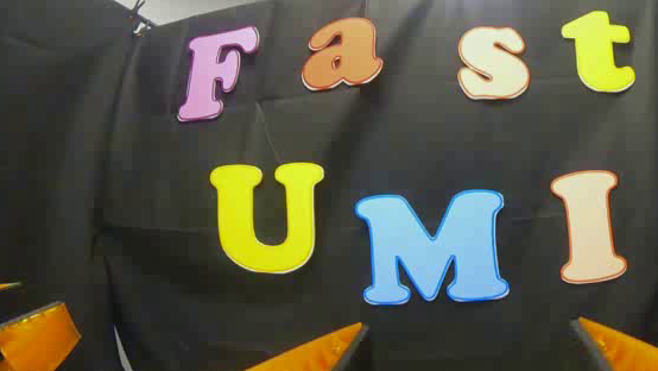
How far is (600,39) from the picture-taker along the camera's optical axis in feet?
2.680

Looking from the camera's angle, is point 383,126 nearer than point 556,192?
No

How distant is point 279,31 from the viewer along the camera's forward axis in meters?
1.108

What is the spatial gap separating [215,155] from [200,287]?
0.424 meters

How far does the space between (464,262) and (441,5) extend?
826 mm

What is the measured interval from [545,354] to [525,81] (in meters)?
0.808

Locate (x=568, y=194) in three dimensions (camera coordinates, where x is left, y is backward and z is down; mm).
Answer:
(-562, -789, 30)

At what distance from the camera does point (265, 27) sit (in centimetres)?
112.3

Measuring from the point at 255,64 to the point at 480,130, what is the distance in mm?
690

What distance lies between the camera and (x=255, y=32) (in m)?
1.116

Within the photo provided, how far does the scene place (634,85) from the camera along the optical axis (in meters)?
0.764

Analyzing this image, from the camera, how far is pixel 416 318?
0.875 metres

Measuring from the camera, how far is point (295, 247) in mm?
985

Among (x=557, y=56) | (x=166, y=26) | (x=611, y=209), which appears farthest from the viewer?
(x=166, y=26)

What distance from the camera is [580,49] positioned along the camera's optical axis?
835 millimetres

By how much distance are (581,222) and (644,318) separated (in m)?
0.339

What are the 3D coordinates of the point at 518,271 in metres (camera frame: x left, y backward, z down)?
(-0.431, -0.807, 0.239)

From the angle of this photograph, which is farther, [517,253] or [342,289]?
[342,289]

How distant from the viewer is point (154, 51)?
3.941 feet

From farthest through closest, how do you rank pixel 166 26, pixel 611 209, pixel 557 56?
pixel 166 26 > pixel 557 56 > pixel 611 209

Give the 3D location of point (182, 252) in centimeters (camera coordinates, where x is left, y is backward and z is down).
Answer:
(45.3, -108.3, 22.0)

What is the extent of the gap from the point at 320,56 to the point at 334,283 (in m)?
0.691
